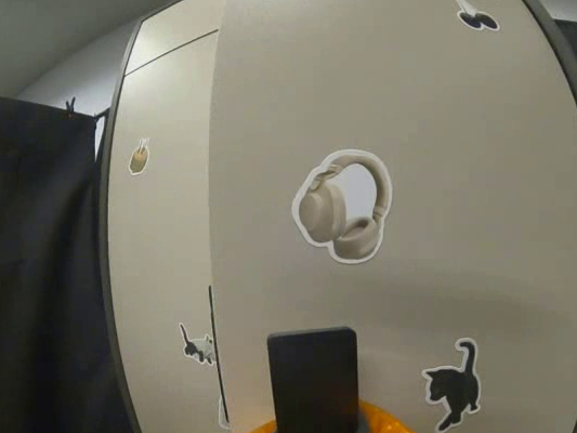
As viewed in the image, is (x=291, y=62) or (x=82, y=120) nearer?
(x=291, y=62)

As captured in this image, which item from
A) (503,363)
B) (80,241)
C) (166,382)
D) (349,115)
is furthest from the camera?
(80,241)

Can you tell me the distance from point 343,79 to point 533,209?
0.111 meters

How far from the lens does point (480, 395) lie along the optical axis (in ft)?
0.375

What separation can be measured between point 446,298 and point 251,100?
0.454ft

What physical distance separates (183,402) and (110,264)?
0.215 meters

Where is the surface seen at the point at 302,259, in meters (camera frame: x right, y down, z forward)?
(0.006, 0.020, 0.144)

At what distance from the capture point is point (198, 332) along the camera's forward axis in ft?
1.068

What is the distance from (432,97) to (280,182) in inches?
3.35

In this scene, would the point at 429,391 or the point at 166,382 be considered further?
the point at 166,382

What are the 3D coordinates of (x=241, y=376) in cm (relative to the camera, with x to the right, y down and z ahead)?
(-2.2, 7.9, 13.8)

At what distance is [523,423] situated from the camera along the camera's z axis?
10.5 centimetres

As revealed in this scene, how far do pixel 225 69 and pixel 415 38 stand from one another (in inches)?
4.01

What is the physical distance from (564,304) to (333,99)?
151 mm

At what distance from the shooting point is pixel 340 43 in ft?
0.531

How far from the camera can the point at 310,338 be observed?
11.0cm

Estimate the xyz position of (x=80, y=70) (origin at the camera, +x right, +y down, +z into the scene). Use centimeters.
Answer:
(-110.8, -94.4, 145.7)

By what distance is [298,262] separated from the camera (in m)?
0.144

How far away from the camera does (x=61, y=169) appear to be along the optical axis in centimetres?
107.7

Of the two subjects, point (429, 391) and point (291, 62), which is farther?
point (291, 62)

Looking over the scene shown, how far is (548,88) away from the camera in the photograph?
0.134 meters

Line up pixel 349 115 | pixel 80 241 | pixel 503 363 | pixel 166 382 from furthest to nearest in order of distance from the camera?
pixel 80 241, pixel 166 382, pixel 349 115, pixel 503 363

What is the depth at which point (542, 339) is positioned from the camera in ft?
0.370
